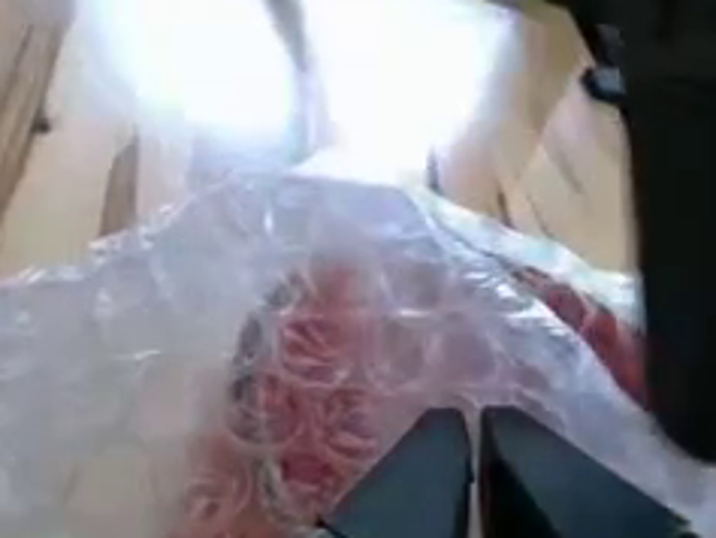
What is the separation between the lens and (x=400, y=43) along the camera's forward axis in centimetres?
49.5

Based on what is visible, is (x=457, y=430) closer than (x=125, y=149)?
Yes

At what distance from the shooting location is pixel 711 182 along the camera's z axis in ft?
0.299

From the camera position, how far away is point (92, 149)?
1.094 ft

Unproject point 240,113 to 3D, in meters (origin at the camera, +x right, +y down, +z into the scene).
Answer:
(-0.046, -0.061, 0.387)

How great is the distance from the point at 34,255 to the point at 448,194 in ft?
0.577

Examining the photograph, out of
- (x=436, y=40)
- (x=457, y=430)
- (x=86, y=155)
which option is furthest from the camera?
(x=436, y=40)

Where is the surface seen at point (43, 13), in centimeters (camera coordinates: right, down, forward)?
(-12.2, -10.0, 38.7)

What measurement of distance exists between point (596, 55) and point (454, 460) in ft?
1.780

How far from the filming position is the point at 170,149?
1.150 feet

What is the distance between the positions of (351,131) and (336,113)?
0.012 m

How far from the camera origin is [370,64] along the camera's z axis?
1.524 ft

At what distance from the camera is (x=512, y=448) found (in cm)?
9.1

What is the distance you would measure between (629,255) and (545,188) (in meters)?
0.047

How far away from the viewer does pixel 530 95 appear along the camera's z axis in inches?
20.04

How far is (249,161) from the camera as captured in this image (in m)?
0.363

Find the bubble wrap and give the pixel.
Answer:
(318, 385)
